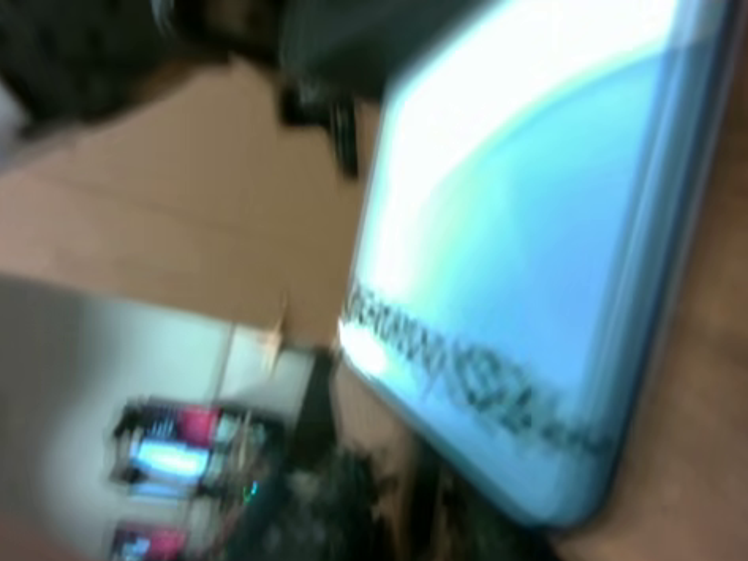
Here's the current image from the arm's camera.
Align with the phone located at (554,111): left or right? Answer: right
